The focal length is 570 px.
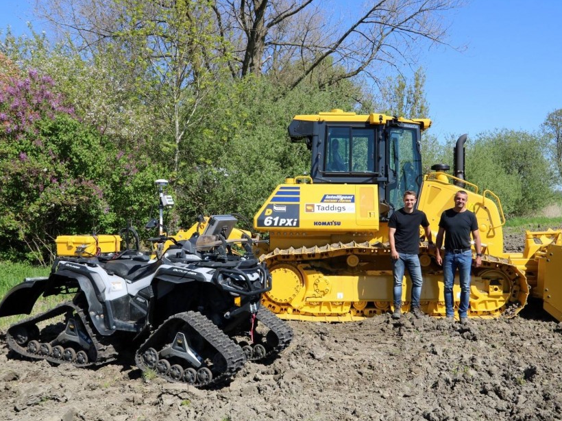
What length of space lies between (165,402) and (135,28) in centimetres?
1064

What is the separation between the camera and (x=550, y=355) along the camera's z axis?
19.3ft

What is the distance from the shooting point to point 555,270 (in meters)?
7.20

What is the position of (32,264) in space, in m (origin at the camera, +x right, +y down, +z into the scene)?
(-4.98, 1.09, 11.67)

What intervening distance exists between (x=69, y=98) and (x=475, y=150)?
2001cm

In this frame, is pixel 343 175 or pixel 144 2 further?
pixel 144 2

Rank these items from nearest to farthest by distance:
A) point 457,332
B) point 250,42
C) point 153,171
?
point 457,332
point 153,171
point 250,42

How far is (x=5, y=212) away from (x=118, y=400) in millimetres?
7380

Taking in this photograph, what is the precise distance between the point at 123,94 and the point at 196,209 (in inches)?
129

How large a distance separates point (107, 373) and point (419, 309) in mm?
4022

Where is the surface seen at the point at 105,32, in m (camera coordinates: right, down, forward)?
(-5.68, -5.79, 18.79)

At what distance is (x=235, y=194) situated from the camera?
45.1 feet

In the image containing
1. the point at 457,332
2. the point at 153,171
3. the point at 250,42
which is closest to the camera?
the point at 457,332

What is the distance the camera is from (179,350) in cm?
520

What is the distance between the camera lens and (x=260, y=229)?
7699 mm

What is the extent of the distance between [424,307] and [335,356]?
234 centimetres

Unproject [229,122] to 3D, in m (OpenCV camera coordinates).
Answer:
(-1.24, -2.12, 13.75)

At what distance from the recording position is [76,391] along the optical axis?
16.8 ft

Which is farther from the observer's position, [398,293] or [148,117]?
[148,117]

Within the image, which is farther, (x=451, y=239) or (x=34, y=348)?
(x=451, y=239)

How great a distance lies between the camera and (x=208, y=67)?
13.7 meters

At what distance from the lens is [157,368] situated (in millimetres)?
5306

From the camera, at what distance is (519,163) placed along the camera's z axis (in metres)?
31.5
